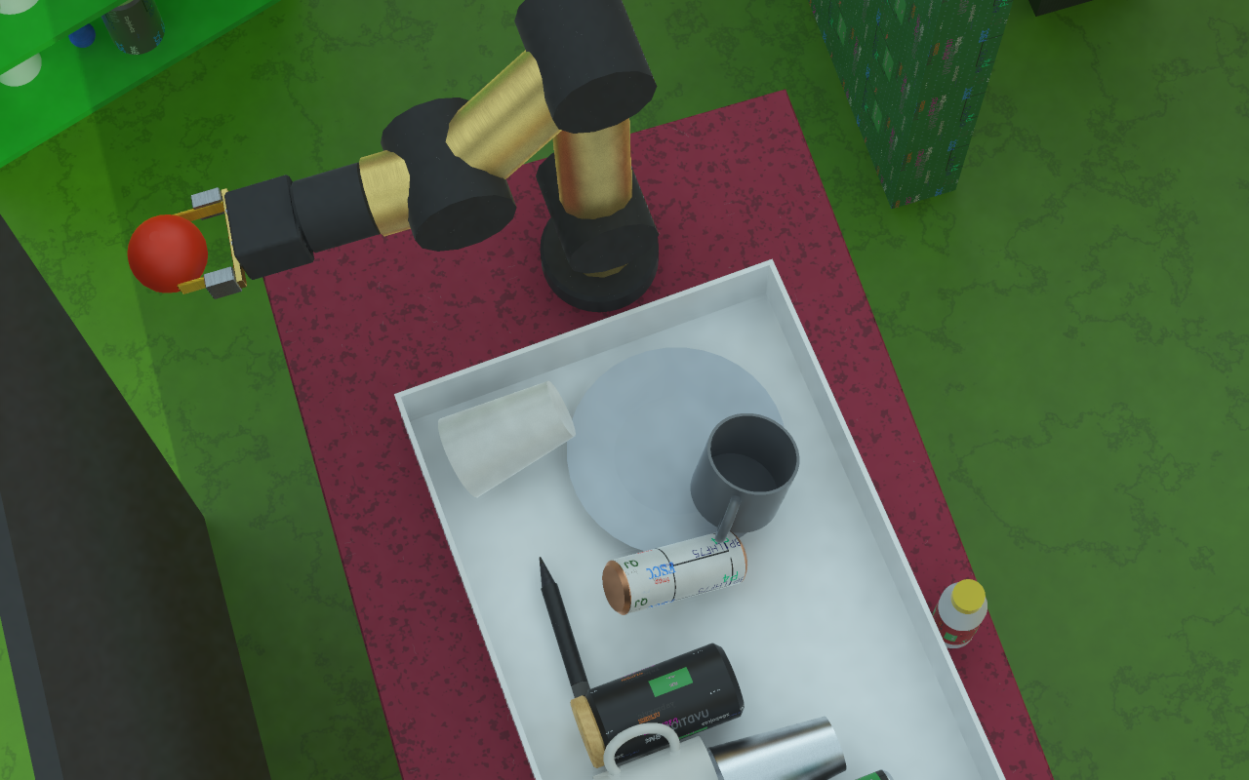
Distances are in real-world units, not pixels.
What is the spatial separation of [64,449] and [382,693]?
14.96 inches

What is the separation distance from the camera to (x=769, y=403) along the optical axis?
2105mm

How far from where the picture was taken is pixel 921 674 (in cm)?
202.3

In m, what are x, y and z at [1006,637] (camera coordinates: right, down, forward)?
(0.519, 0.336, 2.851)

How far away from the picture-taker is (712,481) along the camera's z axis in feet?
6.529

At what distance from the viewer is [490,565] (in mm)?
2067

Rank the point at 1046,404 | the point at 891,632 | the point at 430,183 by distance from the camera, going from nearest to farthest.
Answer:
the point at 430,183 → the point at 891,632 → the point at 1046,404

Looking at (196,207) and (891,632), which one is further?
(891,632)

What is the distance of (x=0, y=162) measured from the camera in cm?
311.1

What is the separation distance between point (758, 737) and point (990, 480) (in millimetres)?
1077

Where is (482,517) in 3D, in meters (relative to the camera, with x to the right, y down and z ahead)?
(-0.141, 0.126, 2.085)

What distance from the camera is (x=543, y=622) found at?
2046 mm

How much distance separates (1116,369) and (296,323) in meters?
1.326

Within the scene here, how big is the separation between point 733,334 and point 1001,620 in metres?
0.895

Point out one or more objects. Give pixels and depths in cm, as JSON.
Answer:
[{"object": "mug", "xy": [744, 474], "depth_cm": 206.8}]

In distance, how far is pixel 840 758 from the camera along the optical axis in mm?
1937

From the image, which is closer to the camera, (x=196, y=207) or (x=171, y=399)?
(x=196, y=207)

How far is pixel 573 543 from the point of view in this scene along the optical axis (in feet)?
6.805
